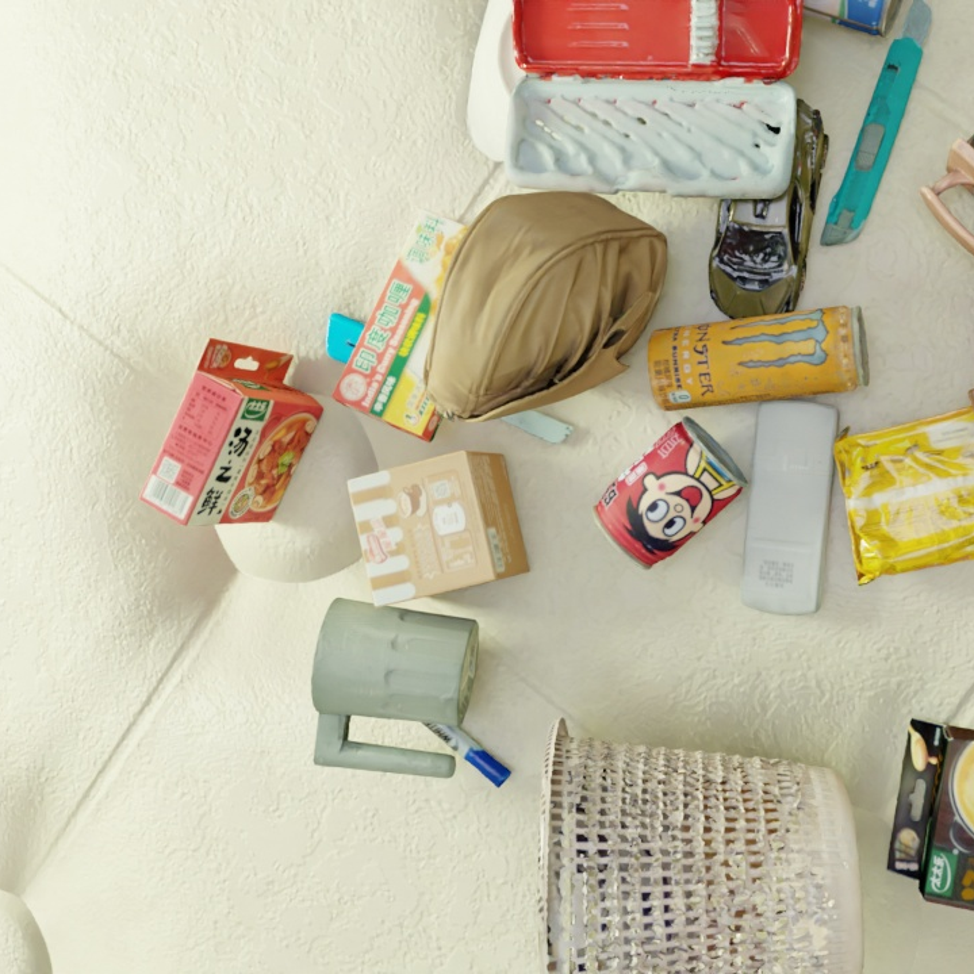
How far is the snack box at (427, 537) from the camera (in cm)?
89.4
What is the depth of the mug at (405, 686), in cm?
89.5
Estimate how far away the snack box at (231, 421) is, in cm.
90.8
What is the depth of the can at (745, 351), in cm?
84.9
